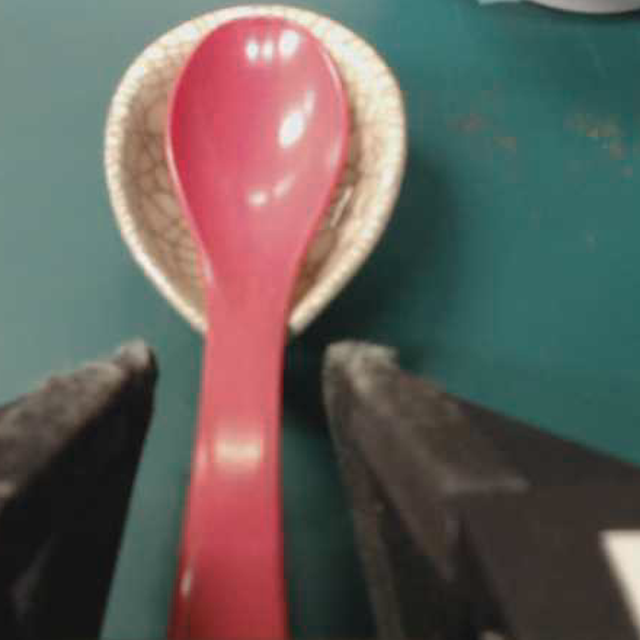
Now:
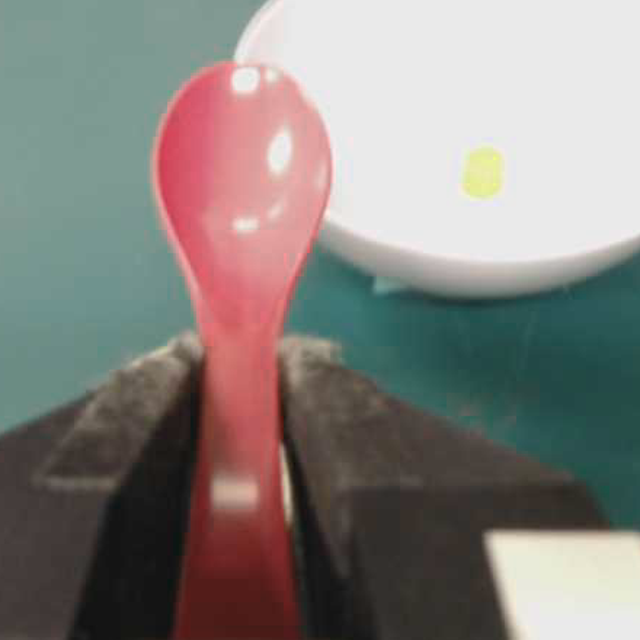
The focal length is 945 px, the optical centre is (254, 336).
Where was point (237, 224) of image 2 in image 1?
moved
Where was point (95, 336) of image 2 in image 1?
[126, 38]
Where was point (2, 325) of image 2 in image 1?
[10, 21]
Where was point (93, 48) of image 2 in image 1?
out of view
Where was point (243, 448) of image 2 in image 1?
moved
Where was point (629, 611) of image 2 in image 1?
on the gripper
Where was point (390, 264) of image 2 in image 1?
out of view
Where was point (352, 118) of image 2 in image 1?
out of view
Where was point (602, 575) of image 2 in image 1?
on the gripper
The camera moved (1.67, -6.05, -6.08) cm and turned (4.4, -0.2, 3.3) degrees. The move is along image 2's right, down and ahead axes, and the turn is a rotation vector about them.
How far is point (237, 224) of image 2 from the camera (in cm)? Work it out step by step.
In image 1: it moved, so can't triangulate
Depth by eye ≈ 17.6 cm
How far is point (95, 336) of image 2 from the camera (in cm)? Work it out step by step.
In image 1: (126, 38)
Lens distortion: small
Without the rotation = (126, 38) rotated by (-4.4, 0.2, -3.3) degrees = (117, 124)
Parallax in y = 124 - 336 = -212 px
Pixels from centre = 124 - 336 = -212 px
Depth = (focal length * move down - pixels from centre * move ahead) / parallax = (945 * (-6.05) - (-212) * (-6.08)) / (-212) = (-5717.25 - 1288.96) / (-212) = -7006.21 / (-212) = 33.0 cm
